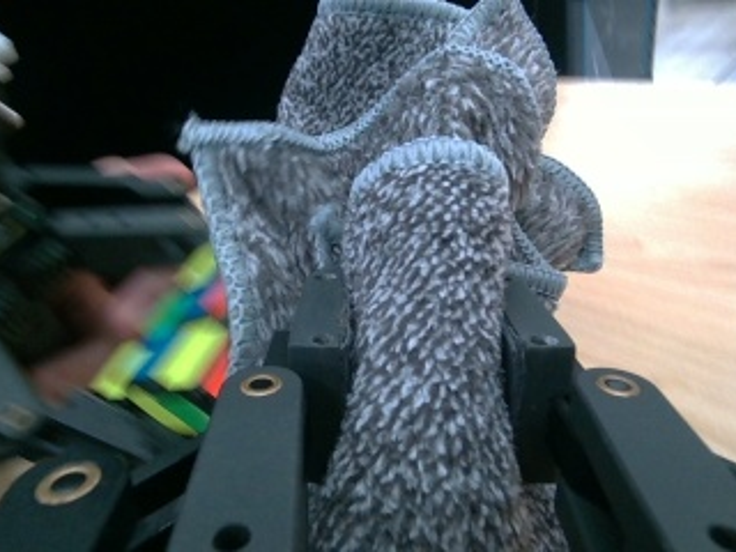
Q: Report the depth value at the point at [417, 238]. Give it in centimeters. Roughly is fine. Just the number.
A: 8
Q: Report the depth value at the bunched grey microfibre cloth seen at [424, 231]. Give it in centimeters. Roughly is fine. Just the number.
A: 8
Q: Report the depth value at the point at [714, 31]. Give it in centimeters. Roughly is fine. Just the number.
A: 212
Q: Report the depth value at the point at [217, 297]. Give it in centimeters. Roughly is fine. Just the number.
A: 15
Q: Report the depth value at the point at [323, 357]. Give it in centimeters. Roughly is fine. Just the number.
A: 8
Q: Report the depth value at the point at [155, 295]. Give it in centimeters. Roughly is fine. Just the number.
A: 17
